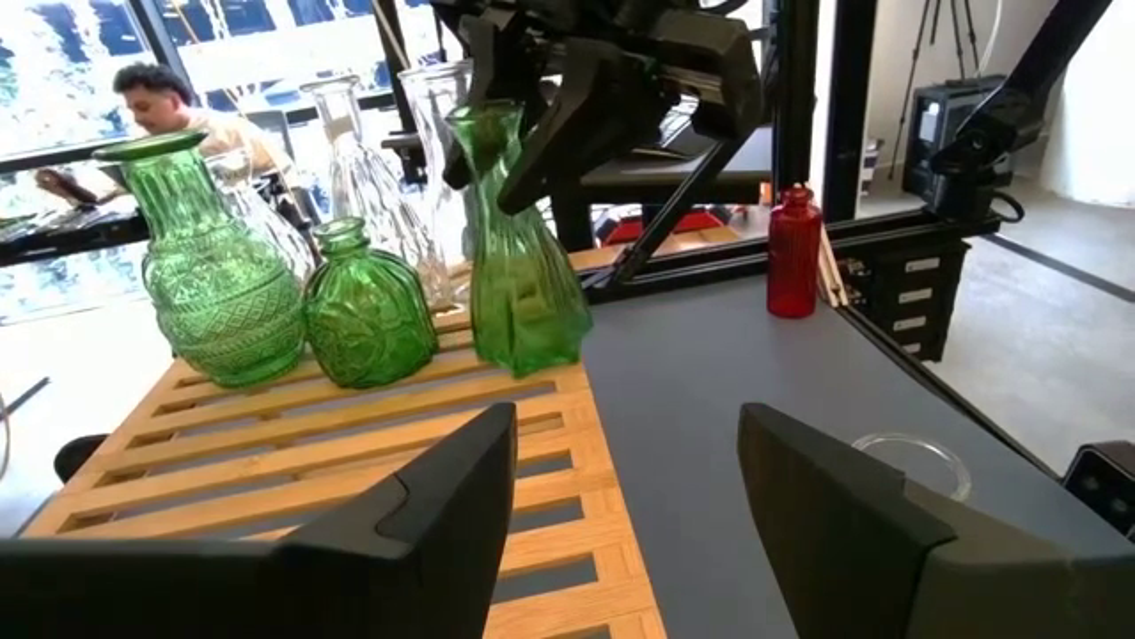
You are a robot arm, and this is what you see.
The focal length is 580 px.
Would the red bottle-shaped vase at <793, 249> have to shift right in the image to move horizontally toward the squat round green vase at <362, 311>?
Answer: No
Would the tall fluted green vase at <515, 249> need a longer hook than the red bottle-shaped vase at <793, 249> to pull it in to the camera?
Answer: No
Starting from the middle of the photo, should the arm slide right or left to avoid the squat round green vase at <362, 311>?
Answer: Right
If this shot were printed on clear film and looked at from the back, would the large ribbed green vase at <201, 267> appear on the left or right of the red bottle-shaped vase at <793, 249>?
Answer: Right
Would the large ribbed green vase at <201, 267> be in the half of this photo touching the neighbouring image if the neighbour went on the right?
Answer: No
